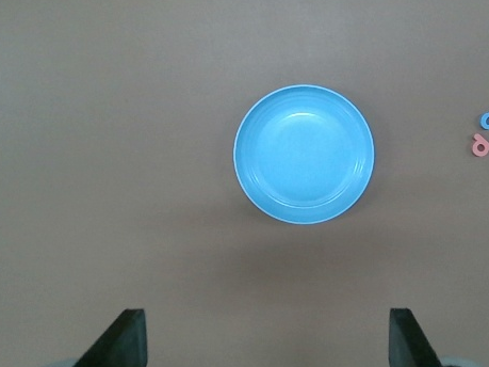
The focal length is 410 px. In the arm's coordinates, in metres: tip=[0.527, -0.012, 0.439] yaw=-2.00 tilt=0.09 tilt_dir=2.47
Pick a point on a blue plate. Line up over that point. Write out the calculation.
Blue plate: pixel (304, 154)
Going straight down, the gripper lands at: (294, 150)
Gap right in the image ≈ 0.013 m
Gap up in the image ≈ -0.005 m
Image right, in the arm's axes = (cos(yaw), sin(yaw)) = (cos(-2.00), sin(-2.00)) = (-0.416, -0.909)
Image up, in the arm's axes = (-sin(yaw), cos(yaw)) = (0.909, -0.416)
Move = gap right × image right + gap up × image up = 0.013 × (-0.416, -0.909) + (-0.005) × (0.909, -0.416) = (-0.010, -0.010) m
Goal = tip + move = (0.527, -0.012) + (-0.010, -0.010) = (0.517, -0.022) m
Distance to move = √((-0.010)² + (-0.010)²) = 0.014 m
Lined up before the move (within 0.02 m)? 0.014 < 0.02, so yes
